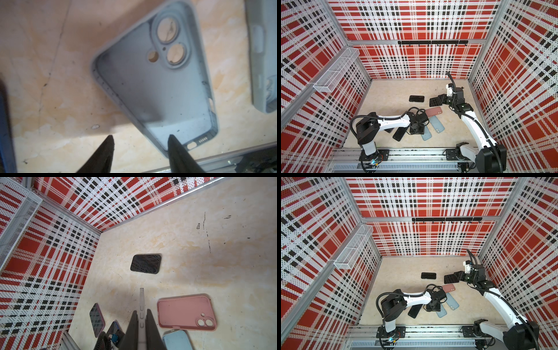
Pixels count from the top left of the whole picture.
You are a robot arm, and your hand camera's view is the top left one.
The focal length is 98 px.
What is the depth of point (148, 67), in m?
0.077
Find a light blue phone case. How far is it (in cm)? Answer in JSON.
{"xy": [157, 83], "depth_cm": 8.5}
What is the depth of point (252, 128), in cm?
14.2
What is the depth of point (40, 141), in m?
0.094
